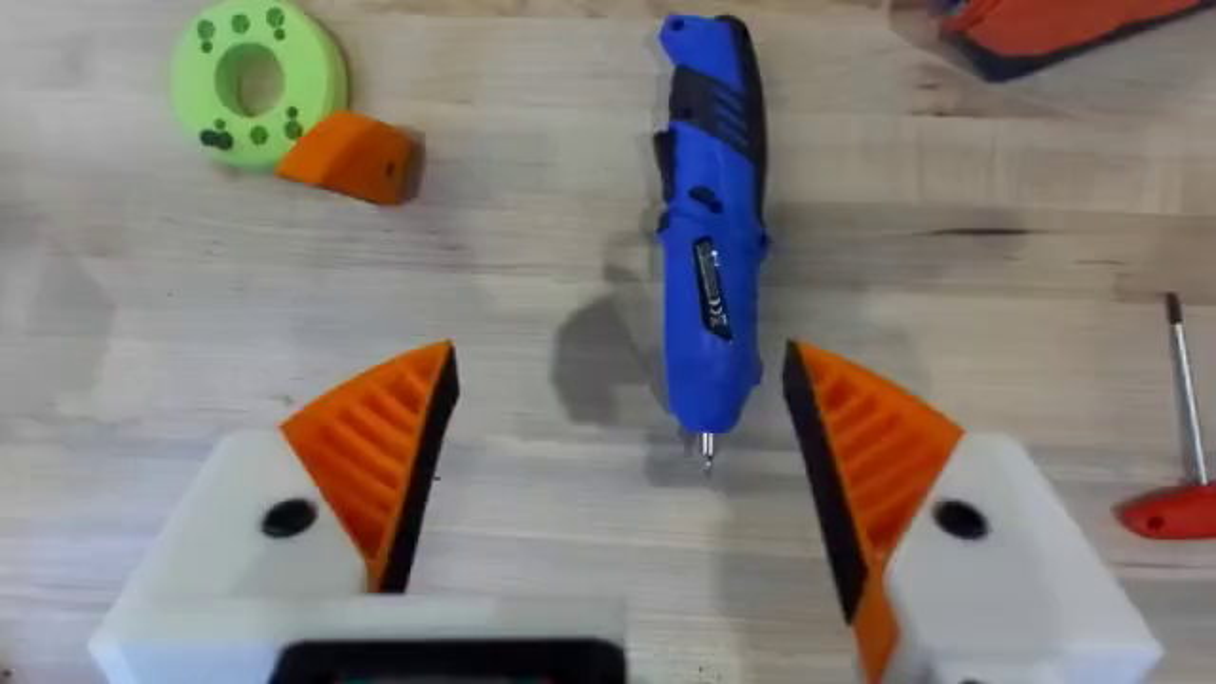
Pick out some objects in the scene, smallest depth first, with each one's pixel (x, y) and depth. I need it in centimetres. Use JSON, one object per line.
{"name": "orange plastic part", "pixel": [360, 156], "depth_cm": 31.9}
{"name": "blue electric screwdriver", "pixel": [711, 154], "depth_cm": 32.9}
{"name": "orange plastic part", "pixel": [1188, 512], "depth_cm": 35.2}
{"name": "green plastic ring", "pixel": [209, 56], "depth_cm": 35.8}

